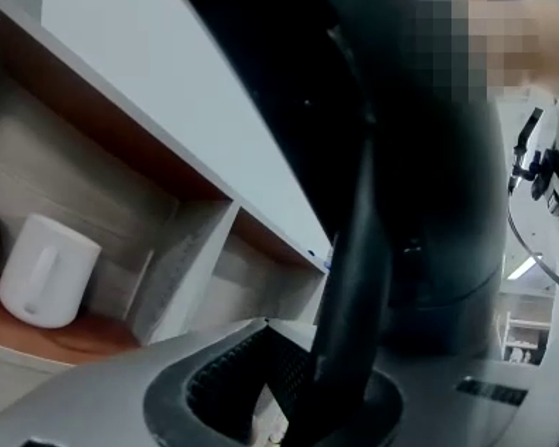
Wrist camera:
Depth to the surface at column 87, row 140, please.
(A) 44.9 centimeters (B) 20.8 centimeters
B
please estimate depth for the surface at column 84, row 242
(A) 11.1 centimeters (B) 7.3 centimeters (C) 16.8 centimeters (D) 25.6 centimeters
C
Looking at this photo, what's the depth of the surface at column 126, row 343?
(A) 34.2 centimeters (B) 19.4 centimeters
B
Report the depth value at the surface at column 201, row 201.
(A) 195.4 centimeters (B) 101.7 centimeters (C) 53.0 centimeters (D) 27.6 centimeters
D
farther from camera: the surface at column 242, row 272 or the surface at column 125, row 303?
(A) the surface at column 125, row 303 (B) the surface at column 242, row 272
B
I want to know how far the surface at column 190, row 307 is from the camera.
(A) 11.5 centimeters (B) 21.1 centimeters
B
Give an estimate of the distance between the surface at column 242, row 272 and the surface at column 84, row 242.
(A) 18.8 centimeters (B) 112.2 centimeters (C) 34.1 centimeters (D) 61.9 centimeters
C
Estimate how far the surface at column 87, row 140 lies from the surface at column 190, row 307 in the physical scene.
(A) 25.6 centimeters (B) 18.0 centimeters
A
